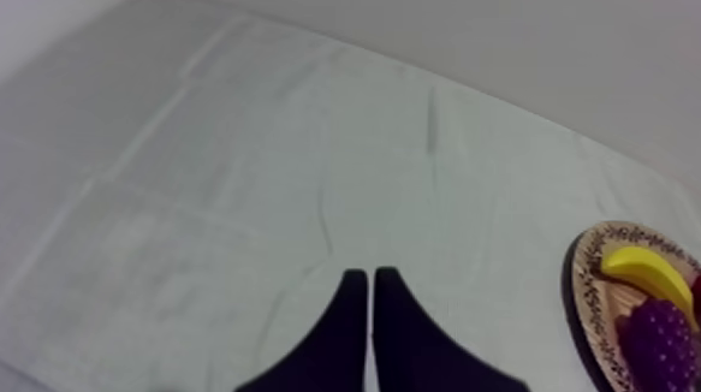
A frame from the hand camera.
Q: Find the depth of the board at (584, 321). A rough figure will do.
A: 35 cm
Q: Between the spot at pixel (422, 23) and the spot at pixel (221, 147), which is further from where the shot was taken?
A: The spot at pixel (422, 23)
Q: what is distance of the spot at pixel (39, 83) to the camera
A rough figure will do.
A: 44 cm
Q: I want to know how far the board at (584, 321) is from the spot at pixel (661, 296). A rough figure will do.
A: 13 cm
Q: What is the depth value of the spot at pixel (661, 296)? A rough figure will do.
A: 40 cm
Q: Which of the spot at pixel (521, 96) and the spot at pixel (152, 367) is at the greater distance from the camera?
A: The spot at pixel (521, 96)
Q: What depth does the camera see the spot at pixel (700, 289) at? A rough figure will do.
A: 39 cm
